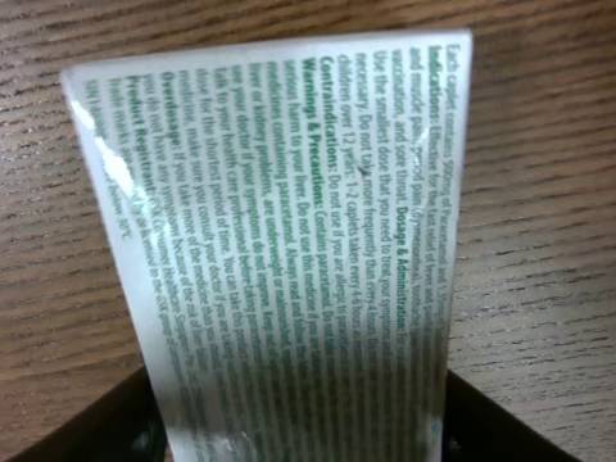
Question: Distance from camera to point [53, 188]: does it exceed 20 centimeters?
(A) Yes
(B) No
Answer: B

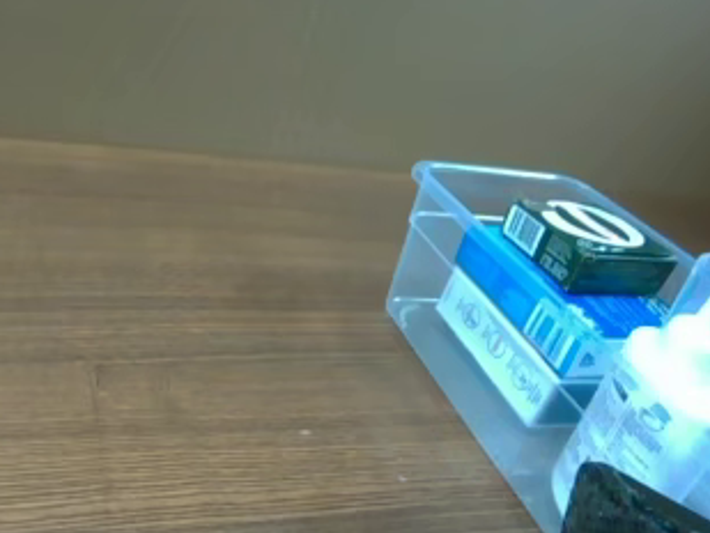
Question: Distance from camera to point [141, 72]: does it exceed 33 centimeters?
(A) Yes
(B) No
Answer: A

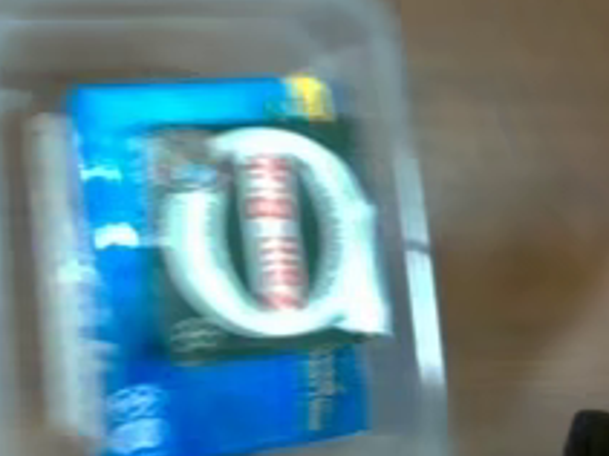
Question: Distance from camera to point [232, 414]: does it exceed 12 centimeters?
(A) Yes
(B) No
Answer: A

